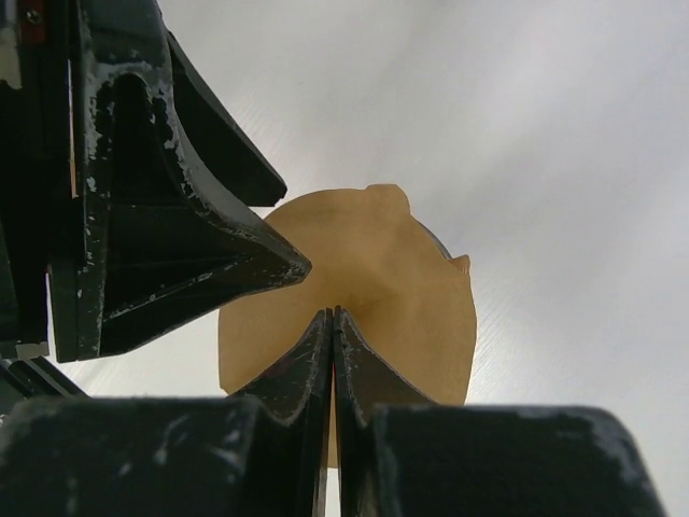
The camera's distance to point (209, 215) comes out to 109 millimeters.
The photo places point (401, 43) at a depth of 365 millimeters.
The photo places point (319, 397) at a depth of 77 millimeters.
